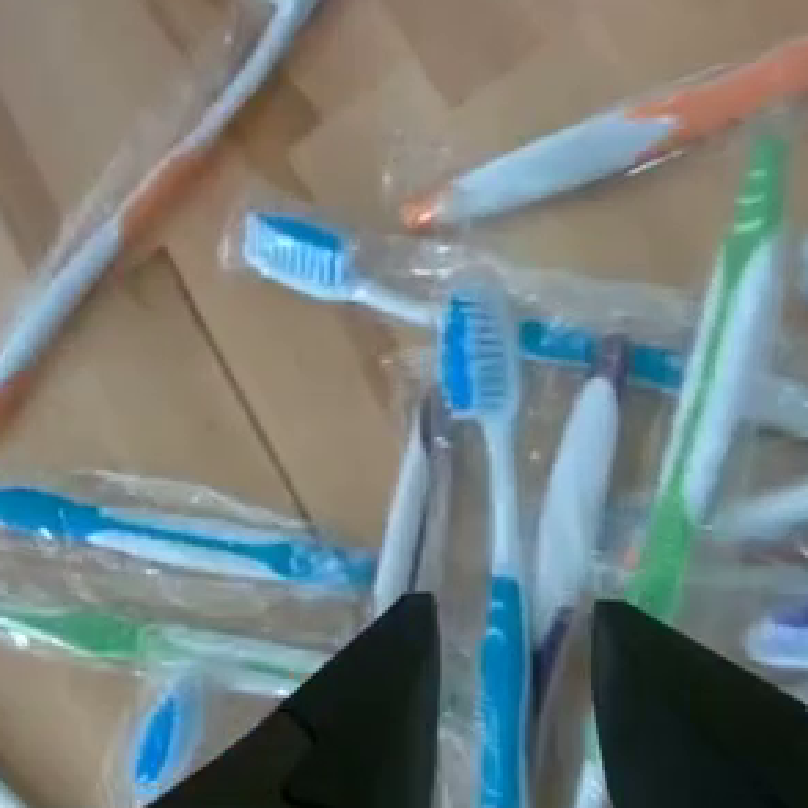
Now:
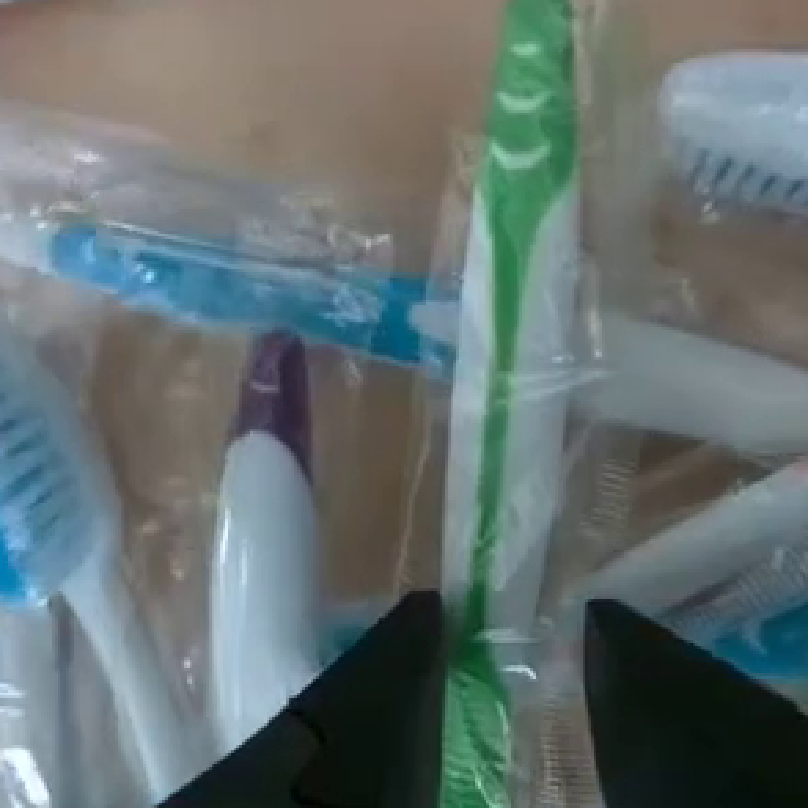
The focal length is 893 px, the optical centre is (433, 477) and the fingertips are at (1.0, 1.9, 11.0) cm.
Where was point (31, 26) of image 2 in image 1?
[486, 228]
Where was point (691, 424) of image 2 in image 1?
out of view
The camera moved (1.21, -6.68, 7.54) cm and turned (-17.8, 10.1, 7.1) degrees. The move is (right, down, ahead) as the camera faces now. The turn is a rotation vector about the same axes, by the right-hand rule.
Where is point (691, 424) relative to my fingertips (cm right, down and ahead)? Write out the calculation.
Match in image 1: out of view, so can't triangulate
Depth by eye ≈ 9.8 cm
Right of the camera = (x - centre x) * depth / focal length = (691 - 433) * 9.8 / 893 = 2.8 cm
Down from the camera = (y - centre y) * depth / focal length = (424 - 477) * 9.8 / 893 = -0.6 cm
From the fingertips = (right, down, depth) - fingertips = (2.8, -0.6, 9.8) - (1.0, 1.9, 11.0) = (1.8, -2.5, -1.2) cm
If I closed now, would that point be between the fingertips? no
